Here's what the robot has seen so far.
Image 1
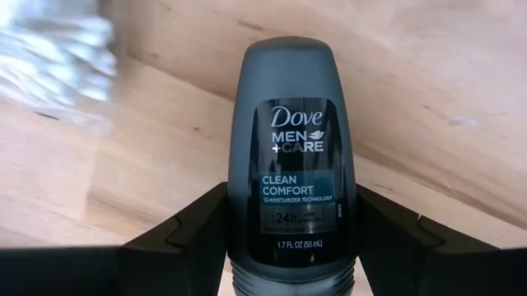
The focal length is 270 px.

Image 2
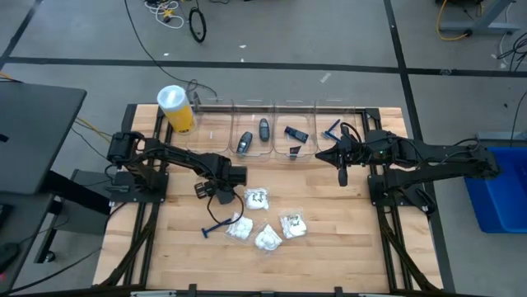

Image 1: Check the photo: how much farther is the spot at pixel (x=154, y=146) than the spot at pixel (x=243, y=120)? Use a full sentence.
The depth gap between the spot at pixel (x=243, y=120) and the farther spot at pixel (x=154, y=146) is 3.9 centimeters.
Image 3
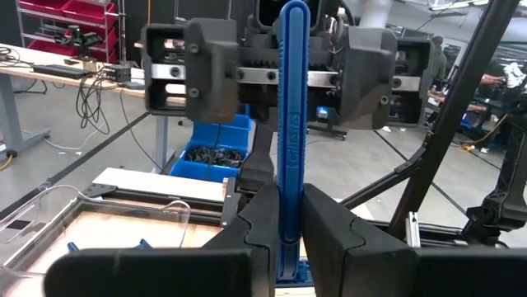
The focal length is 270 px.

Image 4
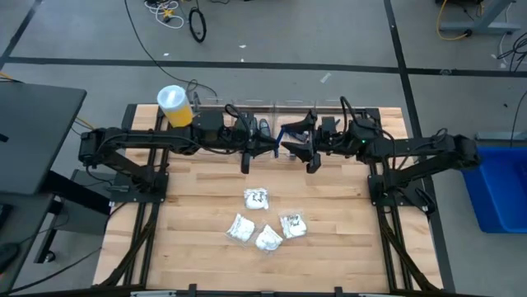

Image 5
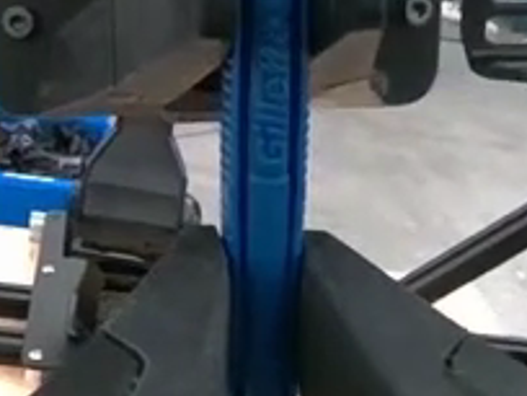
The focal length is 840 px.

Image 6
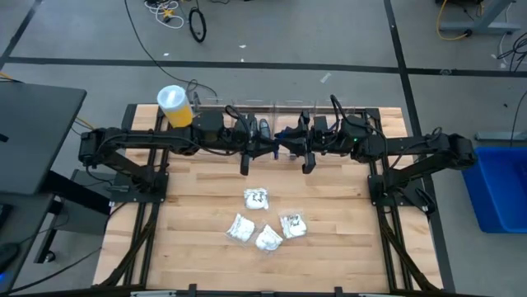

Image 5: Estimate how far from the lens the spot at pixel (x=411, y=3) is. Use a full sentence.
The camera is separated from the spot at pixel (x=411, y=3) by 14.7 centimeters.
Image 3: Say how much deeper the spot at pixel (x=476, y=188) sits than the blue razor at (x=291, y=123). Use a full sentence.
Relative to the camera, the spot at pixel (x=476, y=188) is deeper than the blue razor at (x=291, y=123) by 304.4 centimeters.
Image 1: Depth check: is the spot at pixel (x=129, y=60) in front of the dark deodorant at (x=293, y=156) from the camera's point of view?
Nope.
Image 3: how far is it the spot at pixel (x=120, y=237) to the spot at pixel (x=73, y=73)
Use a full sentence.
In the real scene, the spot at pixel (x=120, y=237) and the spot at pixel (x=73, y=73) are separated by 166.2 centimeters, point to point.
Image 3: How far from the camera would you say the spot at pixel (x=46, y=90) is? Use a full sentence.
The spot at pixel (x=46, y=90) appears at a camera distance of 352.1 centimeters.
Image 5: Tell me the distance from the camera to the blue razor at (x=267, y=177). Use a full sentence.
Seen from the camera, the blue razor at (x=267, y=177) lies at a depth of 9.4 centimeters.
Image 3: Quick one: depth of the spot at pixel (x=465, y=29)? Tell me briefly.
The depth of the spot at pixel (x=465, y=29) is 433.5 centimeters.
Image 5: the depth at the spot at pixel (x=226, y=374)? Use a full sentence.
The spot at pixel (x=226, y=374) is at a depth of 8.8 centimeters.
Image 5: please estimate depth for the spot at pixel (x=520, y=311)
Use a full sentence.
From the lens, the spot at pixel (x=520, y=311) is about 238.7 centimeters away.
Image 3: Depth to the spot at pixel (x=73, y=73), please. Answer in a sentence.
The distance from the camera to the spot at pixel (x=73, y=73) comes out to 170.9 centimeters.
